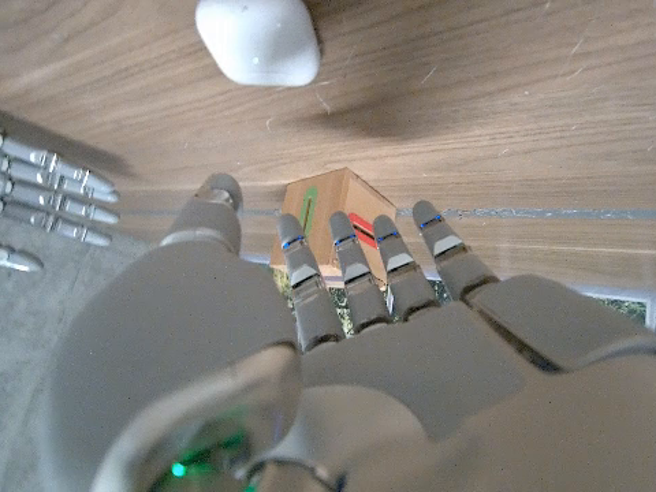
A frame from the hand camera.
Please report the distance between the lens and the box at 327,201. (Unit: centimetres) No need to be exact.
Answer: 28 centimetres
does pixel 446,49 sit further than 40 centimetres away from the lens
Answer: no
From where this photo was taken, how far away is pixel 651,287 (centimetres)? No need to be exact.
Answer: 40 centimetres
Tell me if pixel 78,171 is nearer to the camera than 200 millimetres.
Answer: no
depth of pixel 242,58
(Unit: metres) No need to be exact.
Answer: 0.15 metres
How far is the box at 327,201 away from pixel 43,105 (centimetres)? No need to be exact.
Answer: 27 centimetres
